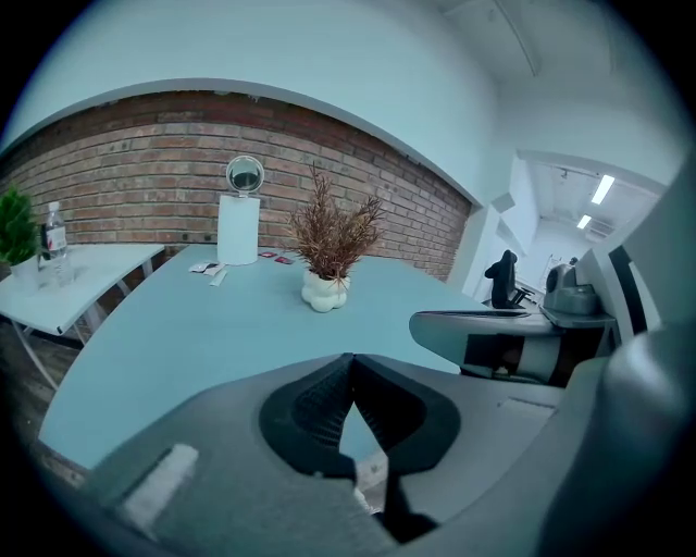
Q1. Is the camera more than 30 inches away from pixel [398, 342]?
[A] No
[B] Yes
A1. [A]

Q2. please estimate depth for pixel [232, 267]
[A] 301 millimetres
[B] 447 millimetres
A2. [B]

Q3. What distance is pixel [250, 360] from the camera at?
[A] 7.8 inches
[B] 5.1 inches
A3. [A]

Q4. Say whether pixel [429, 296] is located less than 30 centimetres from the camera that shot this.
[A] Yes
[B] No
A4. [B]

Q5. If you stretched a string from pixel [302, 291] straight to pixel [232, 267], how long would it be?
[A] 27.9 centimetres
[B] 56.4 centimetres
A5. [A]

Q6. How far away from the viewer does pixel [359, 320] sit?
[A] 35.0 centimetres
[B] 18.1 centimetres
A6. [A]

